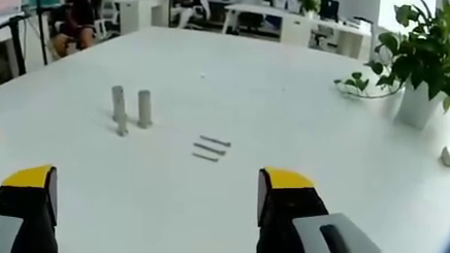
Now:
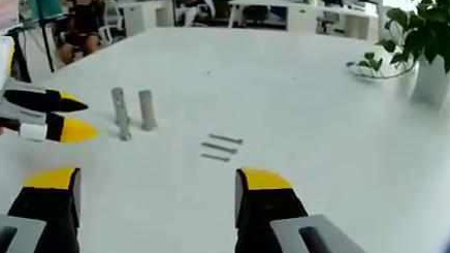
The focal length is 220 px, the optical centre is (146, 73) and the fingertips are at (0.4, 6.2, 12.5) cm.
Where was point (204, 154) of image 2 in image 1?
[195, 154]
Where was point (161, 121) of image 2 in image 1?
[156, 120]
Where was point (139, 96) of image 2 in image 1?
[139, 95]
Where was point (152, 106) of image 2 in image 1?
[149, 106]
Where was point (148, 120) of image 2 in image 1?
[144, 118]
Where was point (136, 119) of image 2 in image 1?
[133, 116]
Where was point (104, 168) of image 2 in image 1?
[100, 162]
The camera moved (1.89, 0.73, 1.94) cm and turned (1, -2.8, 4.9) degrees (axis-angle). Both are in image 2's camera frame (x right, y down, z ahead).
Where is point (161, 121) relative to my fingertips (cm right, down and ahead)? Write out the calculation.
Same point in image 1: (156, 120)
Lens distortion: small
Corrected for the turn = (156, 120) rotated by (-1, 2.8, -4.9) degrees = (171, 123)
Shift in x = 171 - 161 = 10 px
Pixels from centre = 171 - 146 = 25 px
Depth = (focal length * move right - pixels from centre * move ahead) / shift = (220 * 1.89 - 25 * 1.94) / 10 = (415.8 - 48.5) / 10 = 367.3 / 10 = 36.7 cm
Right of the camera ≈ 2.5 cm
Down from the camera ≈ 8.2 cm
Offset = (right, down, depth) - fingertips = (2.5, 8.2, 36.7) - (0.4, 6.2, 12.5) = (2.1, 2.0, 24.2) cm
If I closed now, would that point be between the fingertips? no
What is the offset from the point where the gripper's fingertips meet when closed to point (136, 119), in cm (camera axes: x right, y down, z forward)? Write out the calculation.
Same point in image 1: (133, 116)
Lens distortion: too large to triangulate
Estimated depth ≈ 37.9 cm
Right of the camera = (x - centre x) * depth / focal length = (136 - 146) * 37.9 / 220 = -1.7 cm
Down from the camera = (y - centre y) * depth / focal length = (119 - 73) * 37.9 / 220 = 7.9 cm
Offset = (right, down, depth) - fingertips = (-1.7, 7.9, 37.9) - (0.4, 6.2, 12.5) = (-2.1, 1.7, 25.4) cm
If I closed now, would that point be between the fingertips? no
